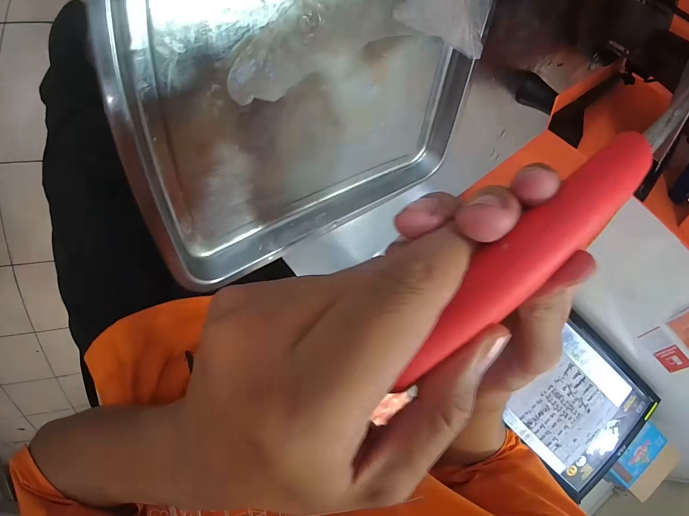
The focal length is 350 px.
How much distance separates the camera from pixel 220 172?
18.5 cm

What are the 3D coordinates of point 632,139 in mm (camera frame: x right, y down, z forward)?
(106, -44, 89)

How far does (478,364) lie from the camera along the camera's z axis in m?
0.093

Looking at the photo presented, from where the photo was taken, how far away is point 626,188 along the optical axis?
3.49 inches

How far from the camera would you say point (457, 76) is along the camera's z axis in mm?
237

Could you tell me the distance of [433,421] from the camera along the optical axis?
0.089 metres

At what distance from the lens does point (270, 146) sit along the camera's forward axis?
0.193m

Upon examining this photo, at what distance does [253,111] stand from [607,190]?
171 mm

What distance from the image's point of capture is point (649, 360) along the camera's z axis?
78.1cm

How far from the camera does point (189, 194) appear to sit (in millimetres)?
180

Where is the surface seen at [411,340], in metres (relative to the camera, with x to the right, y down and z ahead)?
(0.016, 0.020, 0.080)

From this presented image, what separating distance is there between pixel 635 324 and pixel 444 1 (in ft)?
3.878

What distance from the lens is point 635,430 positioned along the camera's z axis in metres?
0.781

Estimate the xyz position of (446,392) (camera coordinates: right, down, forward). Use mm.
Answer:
(28, 39, 91)
